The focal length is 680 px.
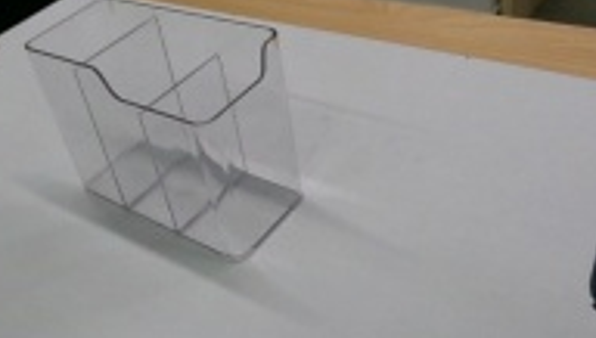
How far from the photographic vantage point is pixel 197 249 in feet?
1.141

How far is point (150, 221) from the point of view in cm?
36.9

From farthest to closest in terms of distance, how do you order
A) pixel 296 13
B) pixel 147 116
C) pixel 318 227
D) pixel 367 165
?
pixel 296 13 > pixel 367 165 > pixel 318 227 > pixel 147 116

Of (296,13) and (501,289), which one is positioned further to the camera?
(296,13)

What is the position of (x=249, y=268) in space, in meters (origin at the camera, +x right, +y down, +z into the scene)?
(-0.024, 0.048, 0.334)

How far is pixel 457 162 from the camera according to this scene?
0.376 metres

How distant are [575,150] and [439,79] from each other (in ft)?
0.331

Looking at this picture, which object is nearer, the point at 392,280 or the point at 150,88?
the point at 392,280

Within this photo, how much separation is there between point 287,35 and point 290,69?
0.175ft

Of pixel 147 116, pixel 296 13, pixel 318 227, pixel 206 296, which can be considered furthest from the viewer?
pixel 296 13

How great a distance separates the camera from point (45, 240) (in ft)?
1.205

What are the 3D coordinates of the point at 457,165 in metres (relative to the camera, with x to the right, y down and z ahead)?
(0.084, -0.002, 0.374)

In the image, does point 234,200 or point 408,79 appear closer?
point 234,200

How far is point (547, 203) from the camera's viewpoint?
0.345 meters

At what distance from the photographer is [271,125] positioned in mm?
322

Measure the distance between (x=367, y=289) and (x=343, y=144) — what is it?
110 mm

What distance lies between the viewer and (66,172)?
1.363ft

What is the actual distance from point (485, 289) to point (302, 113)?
170 millimetres

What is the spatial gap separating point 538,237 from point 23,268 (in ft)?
0.850

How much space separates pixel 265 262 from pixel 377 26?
27.7 centimetres

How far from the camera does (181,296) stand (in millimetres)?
324

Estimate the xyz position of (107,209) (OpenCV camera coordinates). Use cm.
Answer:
(-11.1, 2.3, 38.2)

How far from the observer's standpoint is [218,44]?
33.5cm
